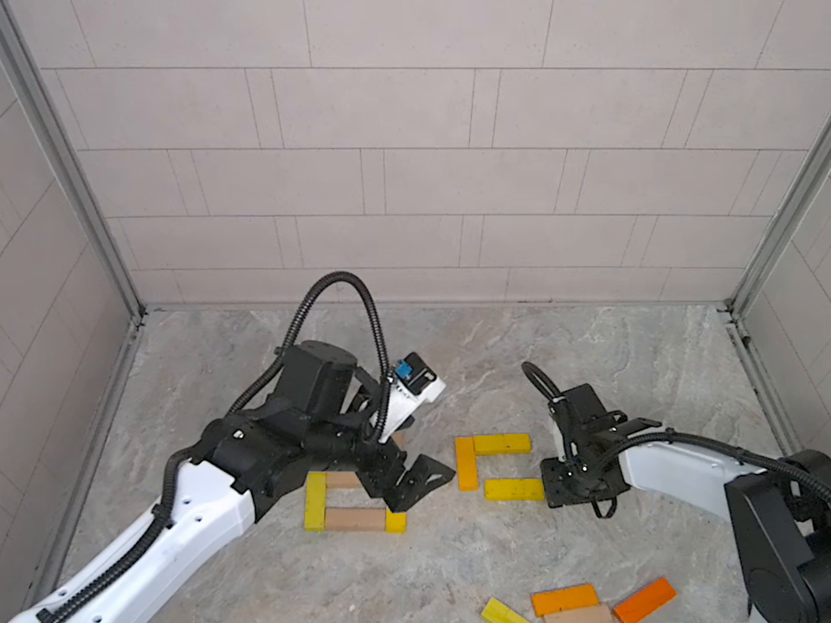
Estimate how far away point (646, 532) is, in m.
0.938
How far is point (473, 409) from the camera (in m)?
1.085
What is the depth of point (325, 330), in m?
1.202
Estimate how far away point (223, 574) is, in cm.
89.7
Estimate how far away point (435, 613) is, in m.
0.860
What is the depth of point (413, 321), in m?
1.207
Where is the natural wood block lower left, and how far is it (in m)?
(339, 518), 0.943 m
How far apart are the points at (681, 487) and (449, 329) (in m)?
0.632
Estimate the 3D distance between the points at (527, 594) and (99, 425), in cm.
76.9
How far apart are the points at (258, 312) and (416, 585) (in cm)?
60.4
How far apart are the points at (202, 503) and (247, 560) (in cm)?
45.4
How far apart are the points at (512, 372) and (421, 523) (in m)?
0.336
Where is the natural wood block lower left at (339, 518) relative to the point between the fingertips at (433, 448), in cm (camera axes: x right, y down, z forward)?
-13.2, 13.3, 20.4
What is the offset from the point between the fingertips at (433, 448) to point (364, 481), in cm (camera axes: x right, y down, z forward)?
-7.4, 2.5, -7.0
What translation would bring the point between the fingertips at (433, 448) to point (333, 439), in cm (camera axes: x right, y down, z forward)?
-10.1, -2.6, -11.6
